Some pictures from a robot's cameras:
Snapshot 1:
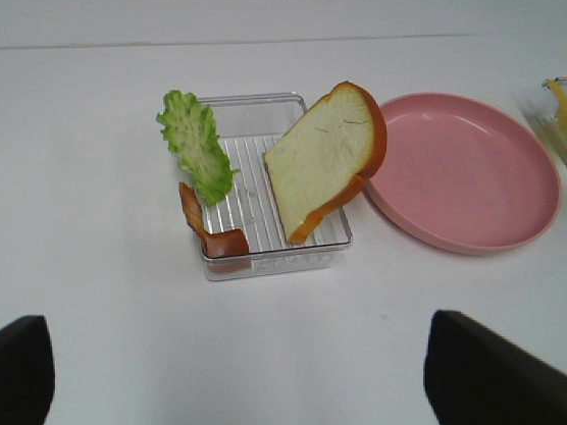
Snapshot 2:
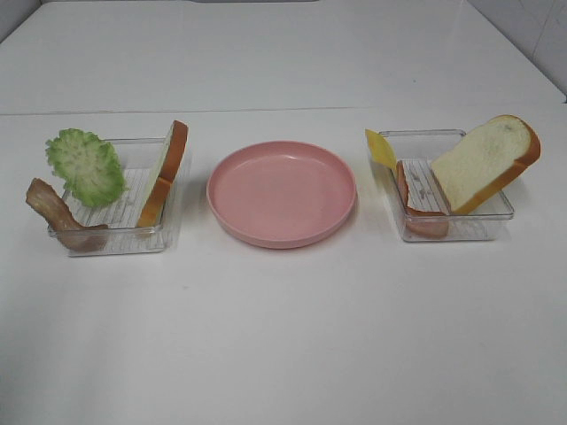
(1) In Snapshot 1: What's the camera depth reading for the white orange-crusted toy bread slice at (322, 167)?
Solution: 452 millimetres
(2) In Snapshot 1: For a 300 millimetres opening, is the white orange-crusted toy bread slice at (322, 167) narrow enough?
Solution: yes
